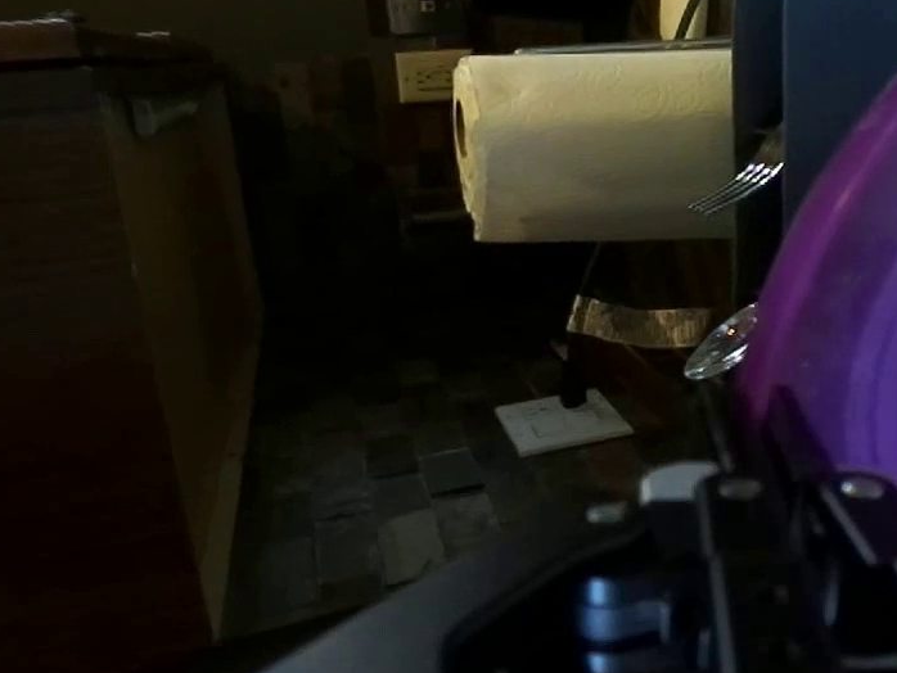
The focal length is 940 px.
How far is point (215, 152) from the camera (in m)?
1.193
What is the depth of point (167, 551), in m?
0.595
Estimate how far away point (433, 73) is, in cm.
151.1
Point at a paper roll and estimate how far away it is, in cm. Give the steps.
Position in the image: (594, 131)
Opposite edges: (591, 53), (596, 239)
Span in the image = √((596 - 591)² + (239 - 53)²) = 186 px
Physical span ≈ 13.3 cm
Depth = focal length × physical span / span in the image = 940 × 13.3 / 186 = 67.2 cm
